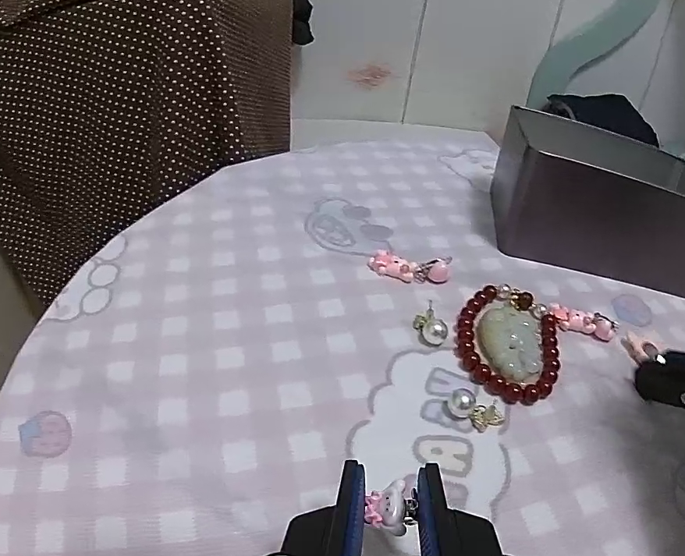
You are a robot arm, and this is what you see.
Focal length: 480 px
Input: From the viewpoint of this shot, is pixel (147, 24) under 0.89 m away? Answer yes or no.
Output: yes
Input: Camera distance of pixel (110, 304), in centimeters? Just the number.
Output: 21.9
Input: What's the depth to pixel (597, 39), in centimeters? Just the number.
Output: 120.4
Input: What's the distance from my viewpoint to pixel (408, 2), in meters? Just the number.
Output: 1.192
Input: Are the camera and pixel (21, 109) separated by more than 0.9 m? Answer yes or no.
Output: no
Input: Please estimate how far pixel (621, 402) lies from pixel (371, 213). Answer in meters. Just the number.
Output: 0.183
